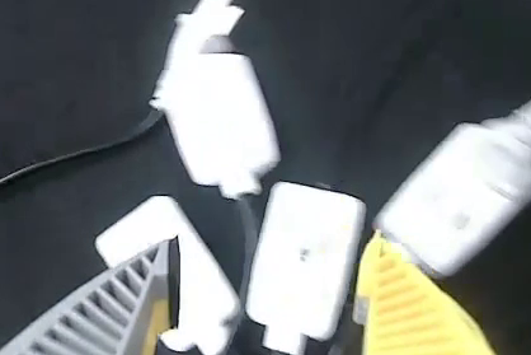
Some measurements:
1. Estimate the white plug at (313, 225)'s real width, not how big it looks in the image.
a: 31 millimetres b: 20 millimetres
a
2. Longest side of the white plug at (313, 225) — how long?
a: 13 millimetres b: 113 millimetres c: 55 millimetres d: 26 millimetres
c
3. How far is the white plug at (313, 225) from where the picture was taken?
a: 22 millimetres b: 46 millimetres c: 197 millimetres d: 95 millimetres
c
